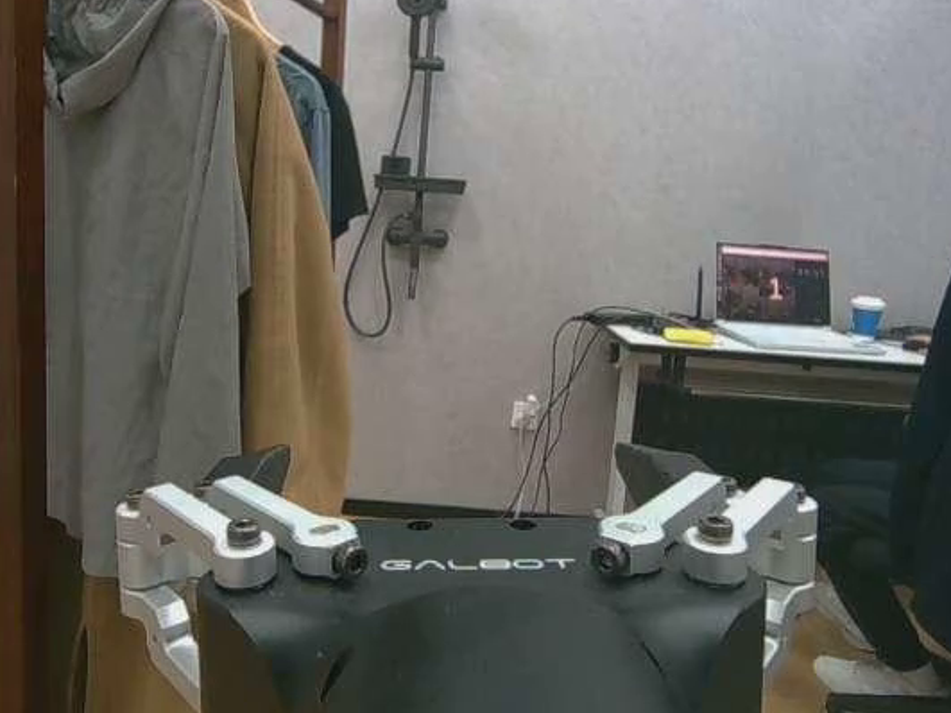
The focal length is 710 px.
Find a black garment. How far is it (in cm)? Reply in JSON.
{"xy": [855, 488], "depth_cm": 153.8}
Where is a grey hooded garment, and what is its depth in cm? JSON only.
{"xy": [147, 231], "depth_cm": 75.5}
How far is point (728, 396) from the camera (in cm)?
183.1
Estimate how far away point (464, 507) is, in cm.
234.9
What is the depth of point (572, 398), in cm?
229.8
